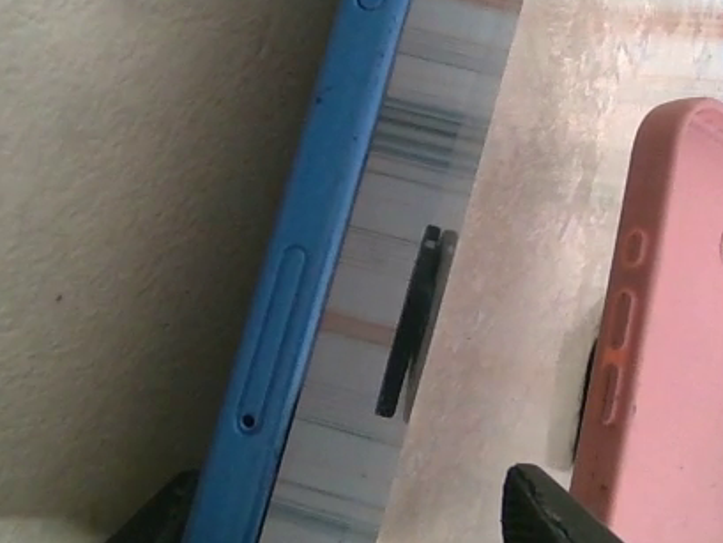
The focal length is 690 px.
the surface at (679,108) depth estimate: 13.9cm
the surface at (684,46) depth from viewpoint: 38.2cm
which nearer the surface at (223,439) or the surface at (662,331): The surface at (223,439)
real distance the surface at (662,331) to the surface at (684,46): 30.3cm
